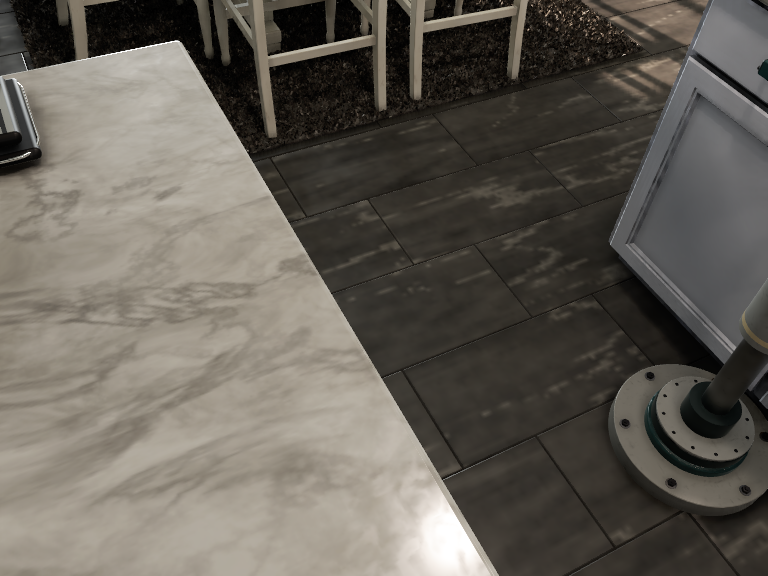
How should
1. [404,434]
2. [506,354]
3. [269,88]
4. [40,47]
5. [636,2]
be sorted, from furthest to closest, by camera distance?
1. [636,2]
2. [40,47]
3. [269,88]
4. [506,354]
5. [404,434]

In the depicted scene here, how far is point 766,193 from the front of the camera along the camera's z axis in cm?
150.4

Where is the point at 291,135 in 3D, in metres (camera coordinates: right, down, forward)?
(-0.305, -0.503, 2.395)

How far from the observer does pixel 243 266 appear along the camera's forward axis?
2.637ft

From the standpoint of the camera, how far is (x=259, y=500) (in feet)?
2.06

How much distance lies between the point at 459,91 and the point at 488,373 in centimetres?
120.6

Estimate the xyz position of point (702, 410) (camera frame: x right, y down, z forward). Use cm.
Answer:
(70.2, 27.0, 160.2)

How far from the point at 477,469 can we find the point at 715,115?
93.5 centimetres

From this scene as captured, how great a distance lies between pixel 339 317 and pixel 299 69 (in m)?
2.07

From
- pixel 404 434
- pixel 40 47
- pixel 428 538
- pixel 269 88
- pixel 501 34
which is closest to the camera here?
pixel 428 538

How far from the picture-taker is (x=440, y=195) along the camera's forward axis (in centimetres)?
226.3

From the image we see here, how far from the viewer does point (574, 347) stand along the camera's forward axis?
1906mm

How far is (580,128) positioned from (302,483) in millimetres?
2162

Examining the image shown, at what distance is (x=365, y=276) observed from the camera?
2.03 meters

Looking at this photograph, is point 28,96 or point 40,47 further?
point 40,47

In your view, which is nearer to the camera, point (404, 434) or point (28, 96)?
point (404, 434)

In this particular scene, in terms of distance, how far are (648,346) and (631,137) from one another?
35.91 inches

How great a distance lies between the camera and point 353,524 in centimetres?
62.0

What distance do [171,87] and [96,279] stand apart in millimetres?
357

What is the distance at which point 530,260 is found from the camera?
2.10m

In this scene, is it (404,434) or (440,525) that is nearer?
(440,525)

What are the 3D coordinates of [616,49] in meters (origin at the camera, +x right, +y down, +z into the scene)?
(0.916, -0.940, 2.864)

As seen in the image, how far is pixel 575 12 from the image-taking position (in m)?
3.04
